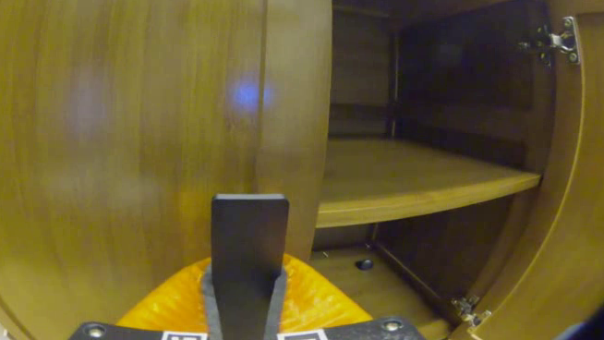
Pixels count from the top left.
Operator: Of the spot at pixel x=18, y=98 and the spot at pixel x=16, y=247, which lies nearer to the camera?
Robot: The spot at pixel x=18, y=98 is closer to the camera.
Operator: distance camera the spot at pixel x=280, y=67
Robot: It's 138 millimeters away.
Operator: What's the distance between the spot at pixel x=280, y=67 and the spot at pixel x=8, y=91?
Robot: Somewhere around 154 millimeters.
Operator: Judging by depth only, is the spot at pixel x=395, y=260 nearer to the viewer than the spot at pixel x=319, y=171?
Robot: No
Operator: Depth reading at the spot at pixel x=38, y=71?
Robot: That's 98 millimeters.
